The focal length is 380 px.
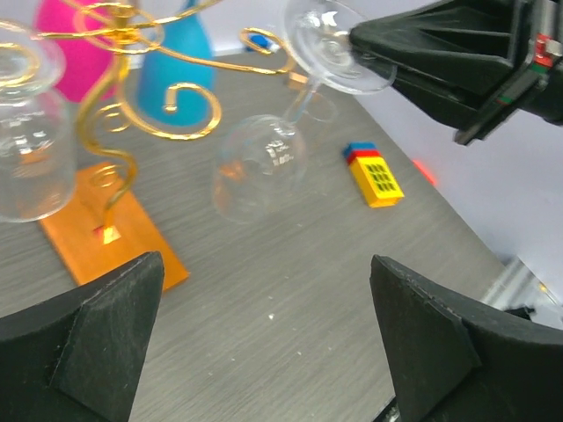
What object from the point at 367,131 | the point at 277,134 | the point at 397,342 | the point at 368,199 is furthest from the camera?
the point at 367,131

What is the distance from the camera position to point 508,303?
737 mm

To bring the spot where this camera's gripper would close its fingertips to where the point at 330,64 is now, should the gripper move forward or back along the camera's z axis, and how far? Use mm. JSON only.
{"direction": "forward", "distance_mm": 43}

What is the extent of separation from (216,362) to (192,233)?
0.187 metres

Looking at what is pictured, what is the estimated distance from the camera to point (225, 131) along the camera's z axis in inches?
27.54

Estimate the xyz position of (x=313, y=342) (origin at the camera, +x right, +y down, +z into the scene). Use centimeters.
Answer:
(4.6, 18.8, 54.4)

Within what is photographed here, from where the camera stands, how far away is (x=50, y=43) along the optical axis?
210mm

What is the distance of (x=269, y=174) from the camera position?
269 millimetres

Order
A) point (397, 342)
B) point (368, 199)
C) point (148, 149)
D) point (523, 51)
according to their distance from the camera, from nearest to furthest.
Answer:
point (397, 342)
point (523, 51)
point (148, 149)
point (368, 199)

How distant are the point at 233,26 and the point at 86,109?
604mm

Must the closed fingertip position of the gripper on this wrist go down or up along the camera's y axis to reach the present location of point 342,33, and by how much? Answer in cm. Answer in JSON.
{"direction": "up", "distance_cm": 11.5}

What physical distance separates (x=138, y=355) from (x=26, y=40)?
187 millimetres

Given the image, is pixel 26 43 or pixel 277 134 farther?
pixel 277 134

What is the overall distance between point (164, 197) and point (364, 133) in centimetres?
49.2

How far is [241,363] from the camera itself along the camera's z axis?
19.27 inches

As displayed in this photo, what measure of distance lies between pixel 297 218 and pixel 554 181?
1.617 ft

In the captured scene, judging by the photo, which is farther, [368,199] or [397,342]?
[368,199]

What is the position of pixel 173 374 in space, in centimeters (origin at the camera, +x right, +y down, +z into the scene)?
(-13.0, 19.7, 45.1)

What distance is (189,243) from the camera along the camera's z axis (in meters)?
0.551

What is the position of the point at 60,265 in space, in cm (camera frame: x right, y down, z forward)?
(-27.8, 6.9, 46.6)

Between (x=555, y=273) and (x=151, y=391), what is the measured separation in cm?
79.3

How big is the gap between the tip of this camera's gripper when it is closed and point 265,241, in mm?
457

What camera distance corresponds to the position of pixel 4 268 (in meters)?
0.441

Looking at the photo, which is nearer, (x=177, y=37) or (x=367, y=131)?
(x=177, y=37)

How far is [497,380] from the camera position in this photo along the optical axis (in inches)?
2.62

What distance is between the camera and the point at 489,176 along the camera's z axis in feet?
2.617

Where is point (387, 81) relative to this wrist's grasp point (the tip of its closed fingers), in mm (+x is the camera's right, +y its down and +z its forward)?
(66, -91, 63)
